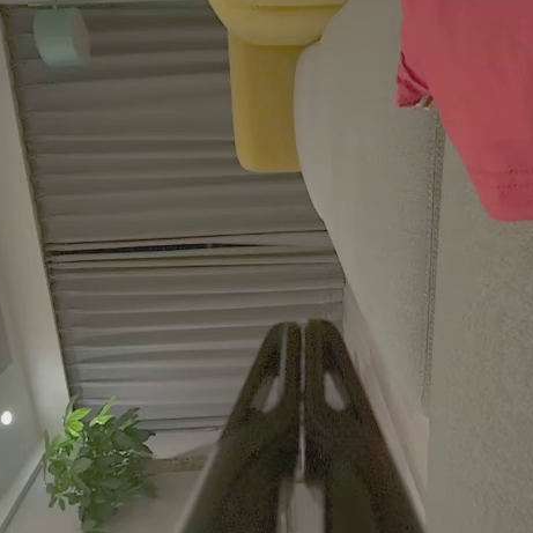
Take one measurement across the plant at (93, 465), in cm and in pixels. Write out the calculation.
Physical span ≈ 65.8 cm
Endpoints: (50, 500), (140, 428)
Span in pixels = √((140 - 50)² + (500 - 428)²) = 115 px
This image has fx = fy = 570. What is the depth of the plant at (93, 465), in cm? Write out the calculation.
Distance from the camera = focal length × physical span / span in pixels = 570 × 65.8 / 115 = 326.1 cm
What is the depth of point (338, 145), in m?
0.980
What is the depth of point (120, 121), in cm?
356.6
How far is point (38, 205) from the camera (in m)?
3.733
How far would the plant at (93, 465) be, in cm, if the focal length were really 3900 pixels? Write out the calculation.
Distance from the camera = focal length × physical span / span in pixels = 3900 × 65.8 / 115 = 2231.5 cm
